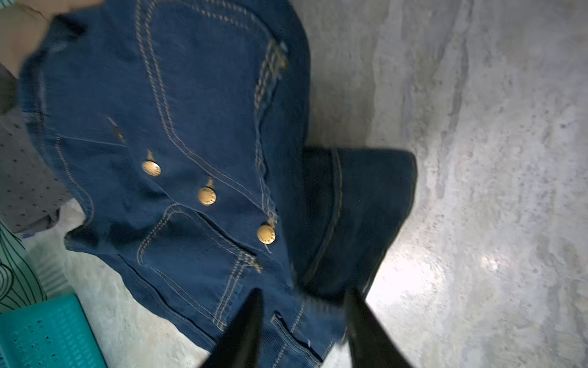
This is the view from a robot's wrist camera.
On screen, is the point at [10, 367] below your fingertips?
Yes.
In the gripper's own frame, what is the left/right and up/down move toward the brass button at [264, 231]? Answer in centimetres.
Go 2.8 centimeters left and 2.9 centimeters down.
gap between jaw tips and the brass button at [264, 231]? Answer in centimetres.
Something like 9.2 centimeters.
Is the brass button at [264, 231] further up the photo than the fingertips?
Yes.
